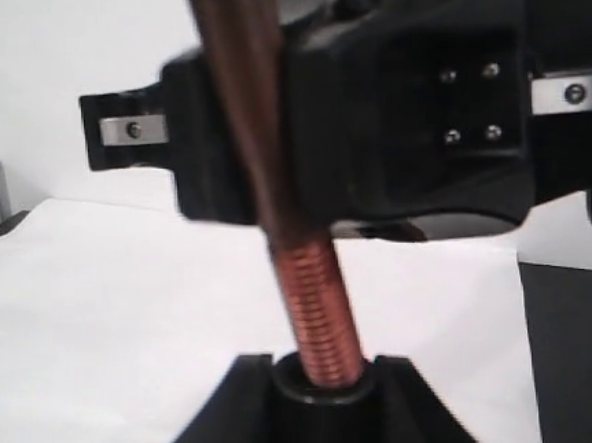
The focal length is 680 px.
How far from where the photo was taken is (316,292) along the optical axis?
0.100 metres

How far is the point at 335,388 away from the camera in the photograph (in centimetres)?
10.4

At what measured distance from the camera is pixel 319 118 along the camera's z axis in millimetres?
95

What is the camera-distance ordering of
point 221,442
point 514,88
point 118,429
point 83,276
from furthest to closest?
1. point 83,276
2. point 118,429
3. point 514,88
4. point 221,442

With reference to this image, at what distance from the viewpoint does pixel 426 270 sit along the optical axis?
0.699 m

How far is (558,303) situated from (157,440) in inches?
16.06

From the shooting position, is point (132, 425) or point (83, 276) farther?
point (83, 276)

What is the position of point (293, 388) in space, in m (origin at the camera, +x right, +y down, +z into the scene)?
(0.000, 0.026, 0.103)

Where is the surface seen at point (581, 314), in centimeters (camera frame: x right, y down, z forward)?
(27.5, 9.0, 64.8)

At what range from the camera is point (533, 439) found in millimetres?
487

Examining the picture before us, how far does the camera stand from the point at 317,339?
0.335ft

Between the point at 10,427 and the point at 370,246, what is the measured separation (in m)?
0.399

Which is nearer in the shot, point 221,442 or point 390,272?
point 221,442

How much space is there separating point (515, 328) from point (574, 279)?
0.142 m

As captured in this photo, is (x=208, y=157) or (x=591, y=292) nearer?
(x=208, y=157)

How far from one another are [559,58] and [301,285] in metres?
0.076

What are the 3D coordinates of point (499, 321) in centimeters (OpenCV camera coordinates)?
(18.7, 9.3, 62.0)

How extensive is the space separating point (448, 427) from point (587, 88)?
77 mm

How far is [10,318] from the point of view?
2.029 ft

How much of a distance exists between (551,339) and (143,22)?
19.67 inches

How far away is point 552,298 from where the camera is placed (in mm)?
675

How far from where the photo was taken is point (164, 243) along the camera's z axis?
29.18 inches

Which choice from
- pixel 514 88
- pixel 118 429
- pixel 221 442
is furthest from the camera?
pixel 118 429
